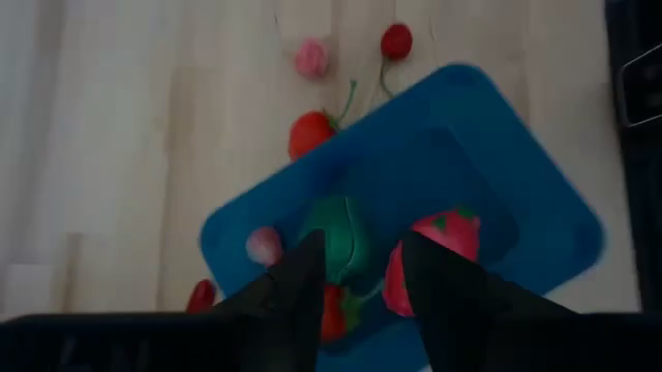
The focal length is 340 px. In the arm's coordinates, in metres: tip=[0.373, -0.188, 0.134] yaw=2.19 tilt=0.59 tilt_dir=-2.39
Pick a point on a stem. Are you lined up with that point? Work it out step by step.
Stem: pixel (383, 71)
Spot straight below the gripper: (365, 258)
Offset right in the image ~ 0.017 m
Offset up in the image ~ 0.141 m
Image right, in the arm's axes = (cos(yaw), sin(yaw)) = (cos(2.19), sin(2.19)) = (-0.580, 0.814)
Image up, in the arm's axes = (-sin(yaw), cos(yaw)) = (-0.814, -0.580)
Move = offset right * image right + offset up * image up = 0.017 * (-0.580, 0.814) + 0.141 * (-0.814, -0.580) = (-0.125, -0.068) m
New position = tip + move = (0.373, -0.188) + (-0.125, -0.068) = (0.248, -0.256) m
Distance to move = sqrt((-0.125)**2 + (-0.068)**2) = 0.142 m
Lined up (within 0.02 m)? 0.142 >= 0.02, so no
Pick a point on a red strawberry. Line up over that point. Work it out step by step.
Red strawberry: pixel (396, 39)
Spot straight below the gripper: (365, 258)
Offset right in the image ~ 0.027 m
Offset up in the image ~ 0.156 m
Image right, in the arm's axes = (cos(yaw), sin(yaw)) = (cos(2.19), sin(2.19)) = (-0.580, 0.814)
Image up, in the arm's axes = (-sin(yaw), cos(yaw)) = (-0.814, -0.580)
Move = offset right * image right + offset up * image up = 0.027 * (-0.580, 0.814) + 0.156 * (-0.814, -0.580) = (-0.143, -0.069) m
New position = tip + move = (0.373, -0.188) + (-0.143, -0.069) = (0.230, -0.257) m
Distance to move = sqrt((-0.143)**2 + (-0.069)**2) = 0.159 m
Lined up to begin with (within 0.02 m)? 0.159 >= 0.02, so no
